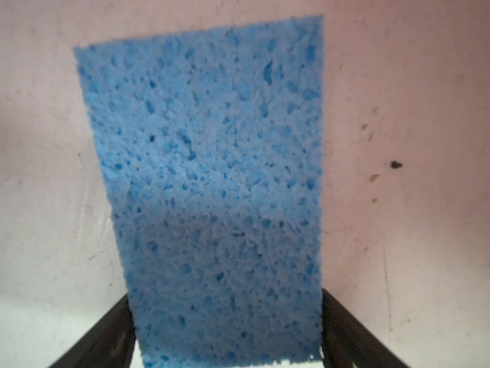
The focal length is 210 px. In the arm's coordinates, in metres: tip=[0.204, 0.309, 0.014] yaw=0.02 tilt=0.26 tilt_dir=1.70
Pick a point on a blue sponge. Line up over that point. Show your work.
Blue sponge: pixel (205, 143)
Where the gripper would land: (220, 300)
Gap right in the picture ~ -0.005 m
Gap up in the picture ~ 0.067 m
Picture right, in the arm's axes = (cos(yaw), sin(yaw)) = (cos(0.02), sin(0.02)) = (1.000, 0.020)
Picture up, in the arm's axes = (-sin(yaw), cos(yaw)) = (-0.020, 1.000)
Move = gap right * picture right + gap up * picture up = -0.005 * (1.000, 0.020) + 0.067 * (-0.020, 1.000) = (-0.006, 0.067) m
Target = tip + move = (0.204, 0.309) + (-0.006, 0.067) = (0.198, 0.376) m
Distance to move = sqrt((-0.006)**2 + 0.067**2) = 0.067 m
Lined up already (within 0.02 m)? 0.067 >= 0.02, so no
